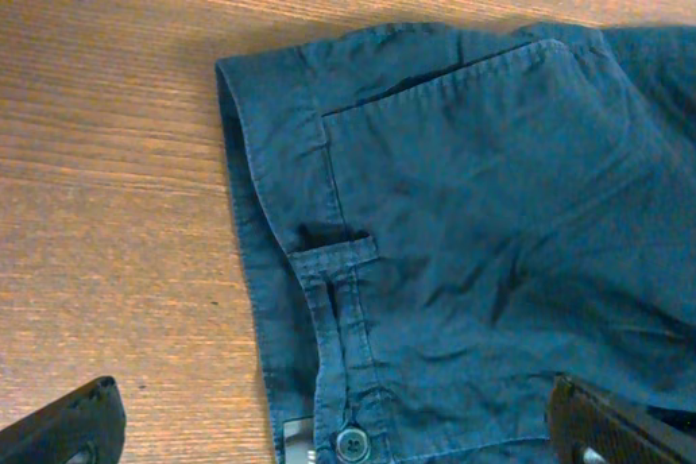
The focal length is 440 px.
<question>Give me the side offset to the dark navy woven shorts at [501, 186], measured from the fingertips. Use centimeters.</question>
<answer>9.2 centimeters right</answer>
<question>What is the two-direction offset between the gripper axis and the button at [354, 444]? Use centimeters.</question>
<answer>0.8 centimeters right; 11.6 centimeters down</answer>
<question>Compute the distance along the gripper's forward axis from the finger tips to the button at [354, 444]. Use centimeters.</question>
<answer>~8.3 centimeters</answer>
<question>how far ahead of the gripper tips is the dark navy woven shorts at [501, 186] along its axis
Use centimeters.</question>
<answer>~16.6 centimeters</answer>
